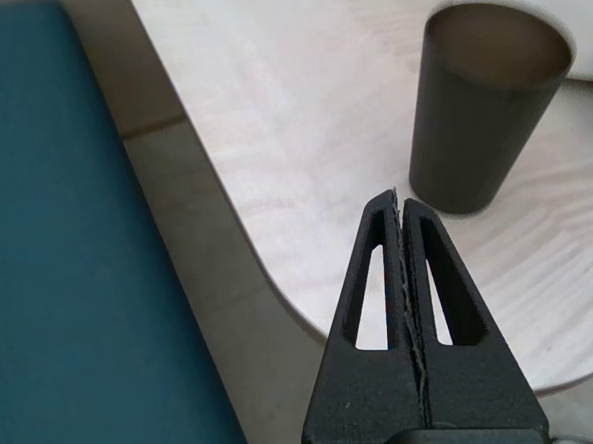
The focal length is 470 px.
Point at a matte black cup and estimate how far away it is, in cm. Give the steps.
Position in the image: (497, 55)
Edge pixels: (420, 74), (528, 137)
Apparent size = sqrt((528 - 420)^2 + (137 - 74)^2) = 125 px
True size ≈ 7.0 cm
Distance from the camera = focal length * true size / apparent size = 470 * 7.0 / 125 = 26.3 cm
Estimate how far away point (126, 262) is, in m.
0.641
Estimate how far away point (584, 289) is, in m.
0.295
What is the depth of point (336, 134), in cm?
36.9
